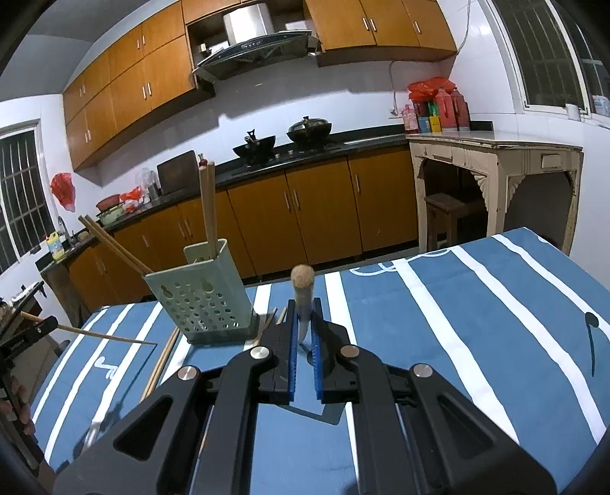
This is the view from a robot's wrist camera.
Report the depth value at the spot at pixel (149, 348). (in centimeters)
approx. 33.5 centimeters
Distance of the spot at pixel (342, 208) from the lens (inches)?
approx. 56.8 inches
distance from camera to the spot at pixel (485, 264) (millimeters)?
approx. 337 millimeters
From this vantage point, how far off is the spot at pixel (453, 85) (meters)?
approx. 1.294 meters
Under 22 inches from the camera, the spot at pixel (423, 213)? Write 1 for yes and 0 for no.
0
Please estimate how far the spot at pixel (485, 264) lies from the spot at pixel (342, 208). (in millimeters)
approx. 1142 millimeters
